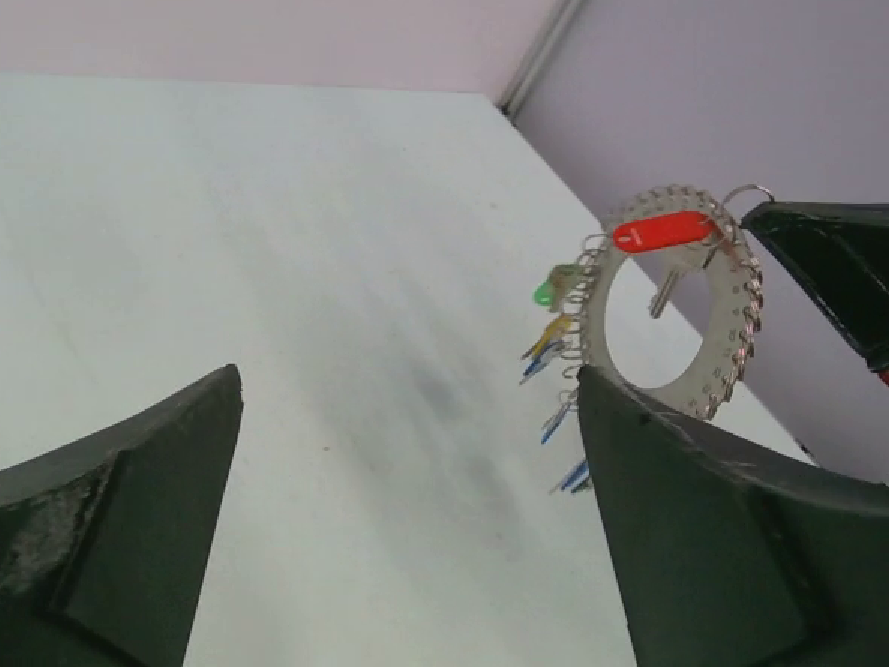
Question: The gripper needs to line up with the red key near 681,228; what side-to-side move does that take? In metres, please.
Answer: Right 0.138 metres

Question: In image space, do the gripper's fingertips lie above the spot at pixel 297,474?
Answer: Yes

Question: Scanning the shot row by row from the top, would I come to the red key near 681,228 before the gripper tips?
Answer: Yes

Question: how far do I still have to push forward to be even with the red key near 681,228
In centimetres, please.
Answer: Roughly 13.9 centimetres

